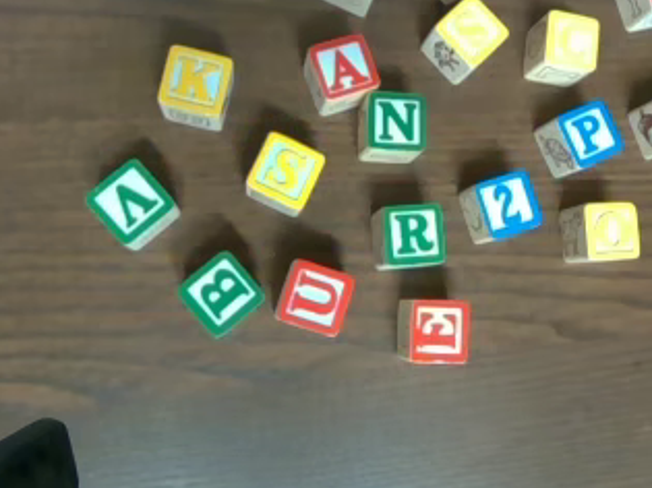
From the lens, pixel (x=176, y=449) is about 33.7cm away.
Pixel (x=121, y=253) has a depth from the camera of 34.1cm.
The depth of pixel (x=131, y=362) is 33.8cm.
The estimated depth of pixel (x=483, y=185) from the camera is 33.7cm.
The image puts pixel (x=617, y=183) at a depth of 37.8cm.
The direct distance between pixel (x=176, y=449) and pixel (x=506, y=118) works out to 24.7cm.
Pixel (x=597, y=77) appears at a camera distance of 38.2cm.
